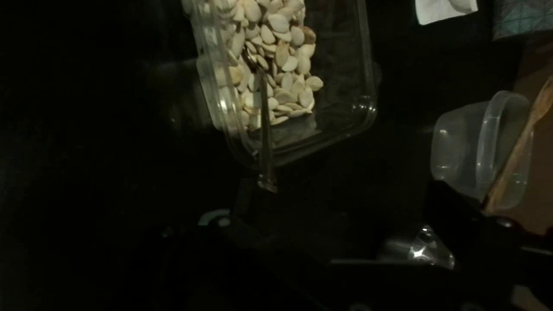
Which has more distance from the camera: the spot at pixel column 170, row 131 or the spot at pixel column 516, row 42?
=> Out of the spot at pixel column 516, row 42 and the spot at pixel column 170, row 131, the one further from the camera is the spot at pixel column 516, row 42.
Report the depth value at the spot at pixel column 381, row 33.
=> From the viewpoint of this photo, the spot at pixel column 381, row 33 is 14.4 inches away.
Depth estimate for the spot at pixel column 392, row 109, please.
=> The distance between the lens and the spot at pixel column 392, row 109 is 15.4 inches.
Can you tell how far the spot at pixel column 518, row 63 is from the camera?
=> The spot at pixel column 518, row 63 has a depth from the camera of 25.9 inches.
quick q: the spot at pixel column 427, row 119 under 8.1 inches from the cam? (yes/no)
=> No
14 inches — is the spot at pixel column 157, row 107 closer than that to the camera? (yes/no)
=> Yes
